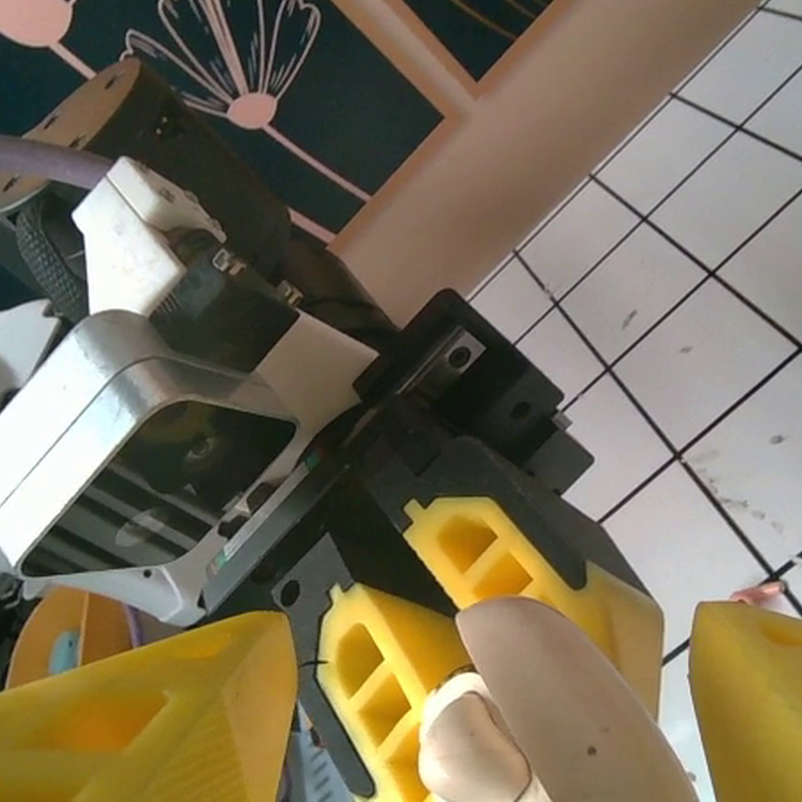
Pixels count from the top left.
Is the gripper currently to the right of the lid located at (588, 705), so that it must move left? no
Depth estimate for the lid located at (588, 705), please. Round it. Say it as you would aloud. nine centimetres
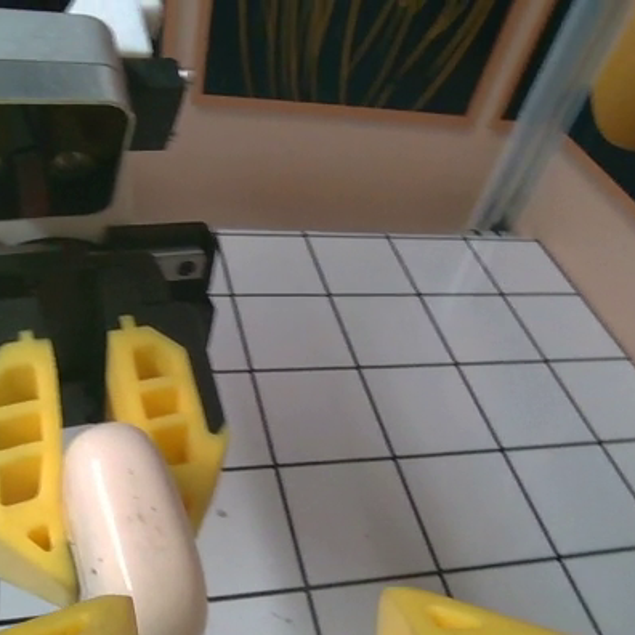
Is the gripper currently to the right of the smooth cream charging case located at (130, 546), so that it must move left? yes
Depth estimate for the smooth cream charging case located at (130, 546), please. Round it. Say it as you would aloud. twelve centimetres
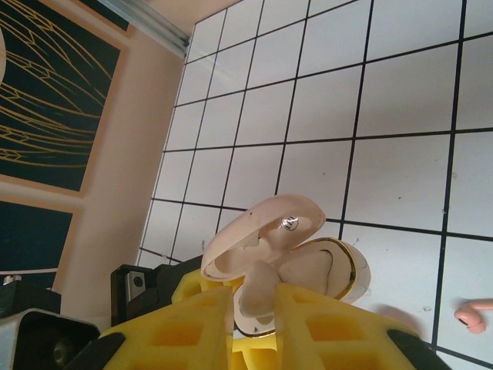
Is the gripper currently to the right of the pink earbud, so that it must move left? no
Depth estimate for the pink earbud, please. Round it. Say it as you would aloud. twenty-five centimetres
